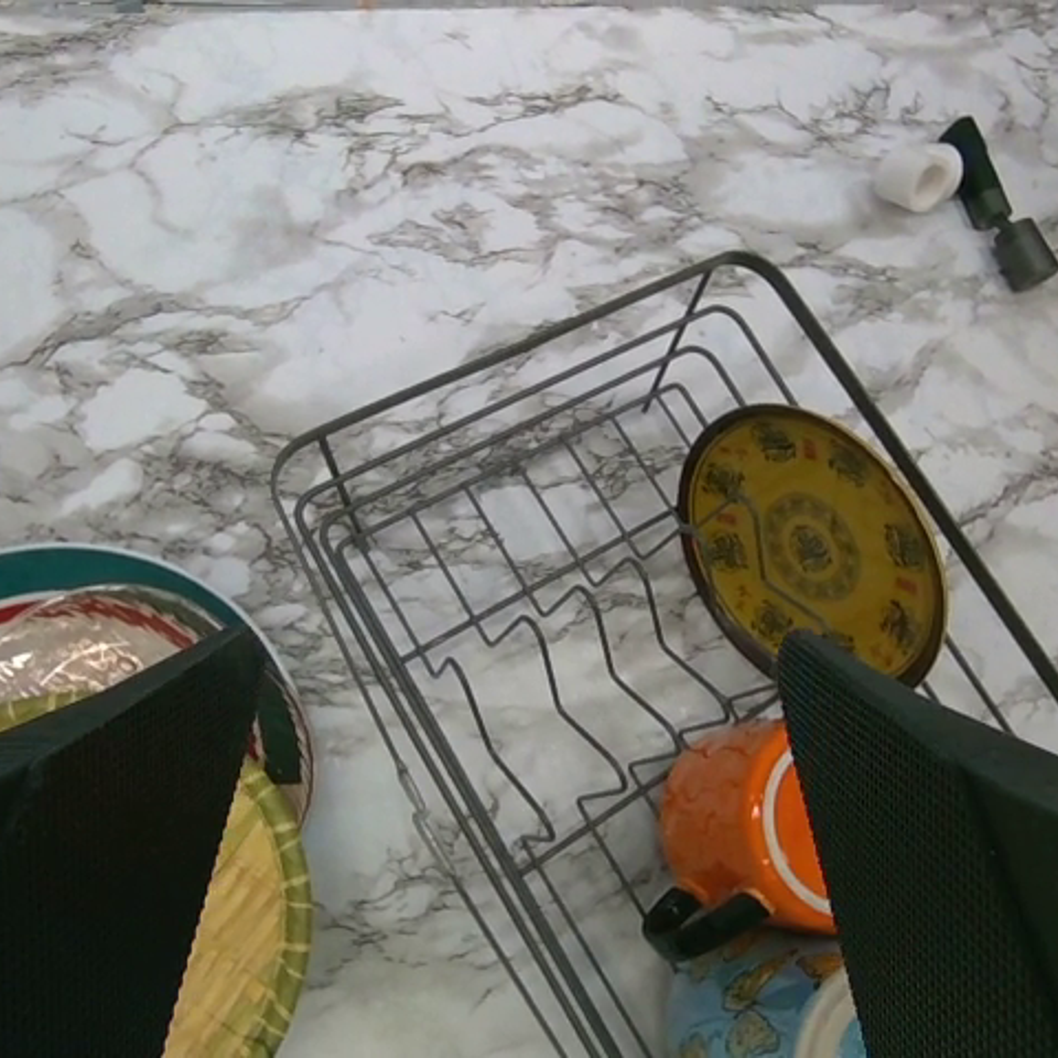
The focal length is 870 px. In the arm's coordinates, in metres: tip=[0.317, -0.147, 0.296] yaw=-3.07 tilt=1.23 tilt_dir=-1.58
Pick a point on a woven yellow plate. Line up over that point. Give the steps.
Woven yellow plate: at (247, 964)
Where the gripper would land: (416, 775)
Offset right in the picture ≈ -0.062 m
Offset up in the picture ≈ -0.074 m
Picture right, in the arm's axes = (cos(yaw), sin(yaw)) = (cos(-3.07), sin(-3.07)) = (-0.997, -0.072)
Picture up, in the arm's axes = (-sin(yaw), cos(yaw)) = (0.072, -0.997)
Move = offset right * picture right + offset up * picture up = -0.062 * (-0.997, -0.072) + (-0.074) * (0.072, -0.997) = (0.056, 0.078) m
Target = tip + move = (0.317, -0.147) + (0.056, 0.078) = (0.373, -0.069) m
Length of the move = sqrt(0.056^2 + 0.078^2) = 0.096 m
Lined up already (within 0.02 m)? 0.096 >= 0.02, so no
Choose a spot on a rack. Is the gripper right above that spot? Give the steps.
Rack: at (483, 523)
Where the gripper would land: (416, 775)
Offset right in the picture ≈ 0.028 m
Offset up in the picture ≈ 0.127 m
Picture right, in the arm's axes = (cos(yaw), sin(yaw)) = (cos(-3.07), sin(-3.07)) = (-0.997, -0.072)
Picture up, in the arm's axes = (-sin(yaw), cos(yaw)) = (0.072, -0.997)
Move = offset right * picture right + offset up * picture up = 0.028 * (-0.997, -0.072) + 0.127 * (0.072, -0.997) = (-0.019, -0.129) m
Target = tip + move = (0.317, -0.147) + (-0.019, -0.129) = (0.298, -0.276) m
Length of the move = sqrt((-0.019)^2 + (-0.129)^2) = 0.130 m
Lined up (within 0.02 m)? 0.130 >= 0.02, so no
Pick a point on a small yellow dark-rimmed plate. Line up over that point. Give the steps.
Small yellow dark-rimmed plate: at (810, 538)
Where the gripper would land: (416, 775)
Offset right in the picture ≈ 0.172 m
Offset up in the picture ≈ 0.104 m
Picture right, in the arm's axes = (cos(yaw), sin(yaw)) = (cos(-3.07), sin(-3.07)) = (-0.997, -0.072)
Picture up, in the arm's axes = (-sin(yaw), cos(yaw)) = (0.072, -0.997)
Move = offset right * picture right + offset up * picture up = 0.172 * (-0.997, -0.072) + 0.104 * (0.072, -0.997) = (-0.164, -0.116) m
Target = tip + move = (0.317, -0.147) + (-0.164, -0.116) = (0.153, -0.263) m
Length of the move = sqrt((-0.164)^2 + (-0.116)^2) = 0.201 m
Lined up already (within 0.02 m)? 0.201 >= 0.02, so no
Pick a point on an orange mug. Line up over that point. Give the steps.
Orange mug: at (737, 838)
Where the gripper would land: (416, 775)
Offset right in the picture ≈ 0.117 m
Offset up in the picture ≈ -0.028 m
Picture right, in the arm's axes = (cos(yaw), sin(yaw)) = (cos(-3.07), sin(-3.07)) = (-0.997, -0.072)
Picture up, in the arm's axes = (-sin(yaw), cos(yaw)) = (0.072, -0.997)
Move = offset right * picture right + offset up * picture up = 0.117 * (-0.997, -0.072) + (-0.028) * (0.072, -0.997) = (-0.119, 0.019) m
Target = tip + move = (0.317, -0.147) + (-0.119, 0.019) = (0.198, -0.128) m
Length of the move = sqrt((-0.119)^2 + 0.019^2) = 0.121 m
Lined up already (within 0.02 m)? 0.121 >= 0.02, so no
